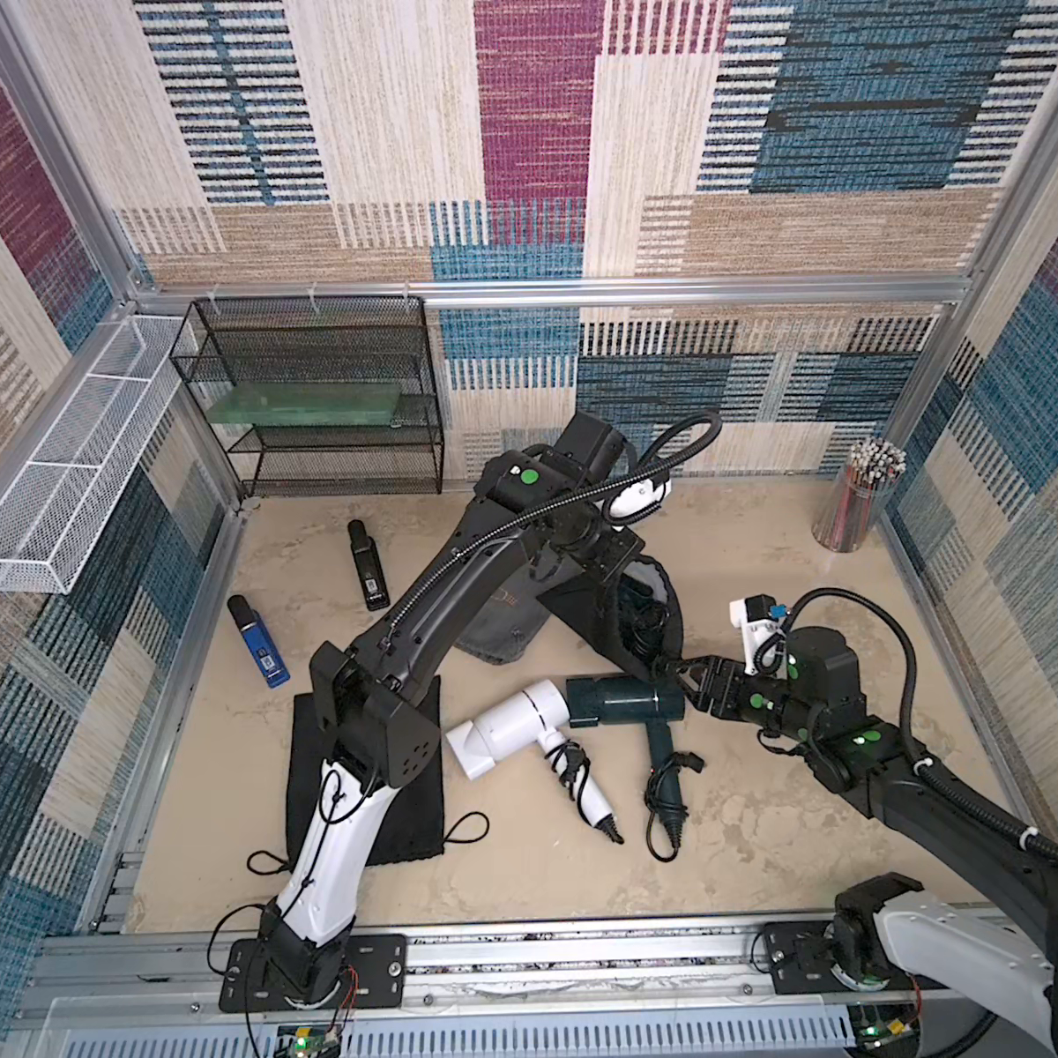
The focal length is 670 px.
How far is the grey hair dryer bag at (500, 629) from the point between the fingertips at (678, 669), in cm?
29.8
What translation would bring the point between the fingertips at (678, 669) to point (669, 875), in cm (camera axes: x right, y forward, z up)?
-1.7, -3.0, -24.6
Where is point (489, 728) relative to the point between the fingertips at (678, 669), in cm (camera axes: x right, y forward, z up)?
-24.0, 3.2, -8.3
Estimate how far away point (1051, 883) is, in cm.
45.9
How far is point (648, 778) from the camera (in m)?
0.863
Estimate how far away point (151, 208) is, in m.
0.868
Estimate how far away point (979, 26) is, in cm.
73.5
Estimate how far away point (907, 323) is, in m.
1.035
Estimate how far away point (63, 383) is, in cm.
81.3
